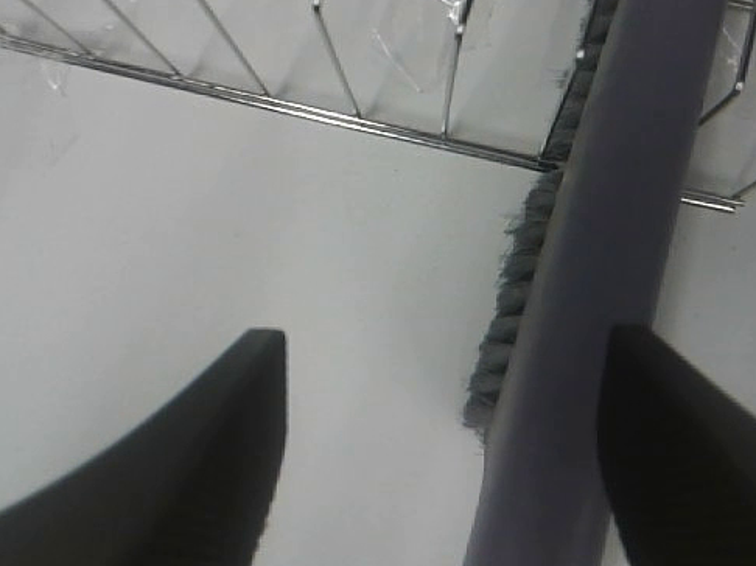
[request] How much further along its pointing direction must the tool tip go to reach the level of the rack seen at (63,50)?
[reply] about 21.8 centimeters
[request] State whether the rack appears left or right of the gripper.
[reply] left
[request] How much should the hand move up or down, in its own frame, to line up with the rack?
[reply] up: 0.8 centimeters
